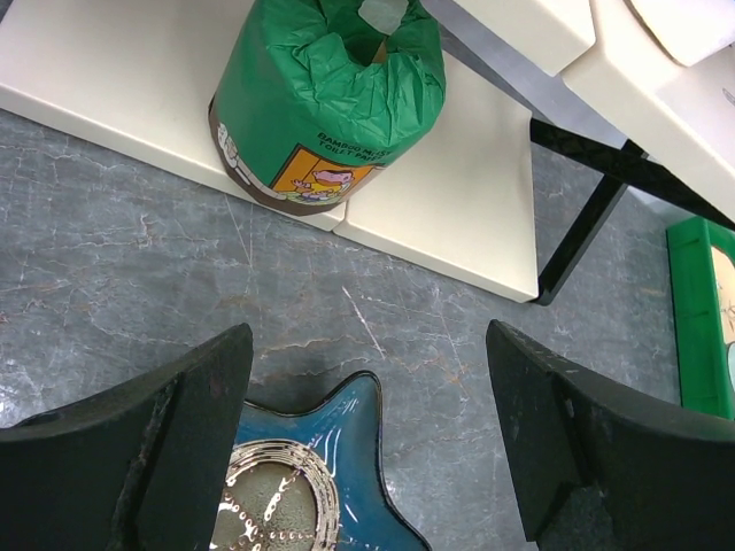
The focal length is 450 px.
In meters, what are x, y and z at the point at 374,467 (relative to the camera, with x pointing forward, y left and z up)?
(0.299, -0.001, -0.127)

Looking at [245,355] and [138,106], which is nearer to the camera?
[245,355]

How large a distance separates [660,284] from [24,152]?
2.574 ft

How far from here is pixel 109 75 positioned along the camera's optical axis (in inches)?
10.81

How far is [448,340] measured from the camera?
412 millimetres

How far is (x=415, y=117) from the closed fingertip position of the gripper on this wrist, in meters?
0.14

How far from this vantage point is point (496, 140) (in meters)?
0.49

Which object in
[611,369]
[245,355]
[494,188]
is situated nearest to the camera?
[245,355]

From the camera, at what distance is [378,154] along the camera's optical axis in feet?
0.79

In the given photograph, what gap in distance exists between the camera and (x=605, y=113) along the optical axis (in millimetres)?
208

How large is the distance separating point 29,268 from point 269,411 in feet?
0.52

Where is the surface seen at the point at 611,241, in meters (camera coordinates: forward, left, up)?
(0.634, -0.338, 0.051)

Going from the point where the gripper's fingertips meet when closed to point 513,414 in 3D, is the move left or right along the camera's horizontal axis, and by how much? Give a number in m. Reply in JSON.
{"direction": "right", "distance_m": 0.039}

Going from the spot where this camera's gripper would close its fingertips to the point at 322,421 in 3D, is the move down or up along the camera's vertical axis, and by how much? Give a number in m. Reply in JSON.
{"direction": "down", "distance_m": 0.077}

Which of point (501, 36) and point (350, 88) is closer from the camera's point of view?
point (501, 36)

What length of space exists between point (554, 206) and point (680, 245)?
30.5 cm

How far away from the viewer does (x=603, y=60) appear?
0.617ft

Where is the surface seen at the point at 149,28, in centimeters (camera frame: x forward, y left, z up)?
(29.7, 15.0, 16.7)

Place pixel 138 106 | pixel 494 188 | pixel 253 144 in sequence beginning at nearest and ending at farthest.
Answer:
pixel 253 144
pixel 138 106
pixel 494 188

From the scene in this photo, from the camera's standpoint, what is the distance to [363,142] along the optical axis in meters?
0.23

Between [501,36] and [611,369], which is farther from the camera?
[611,369]

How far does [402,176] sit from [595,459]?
0.34 meters

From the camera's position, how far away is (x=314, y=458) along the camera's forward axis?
30.1cm

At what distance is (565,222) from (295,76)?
46.4cm

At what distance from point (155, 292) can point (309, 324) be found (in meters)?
0.11

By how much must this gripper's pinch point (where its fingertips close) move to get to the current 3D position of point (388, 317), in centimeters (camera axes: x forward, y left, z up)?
(23.2, -1.4, -1.5)

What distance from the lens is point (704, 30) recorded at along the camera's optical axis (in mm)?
226
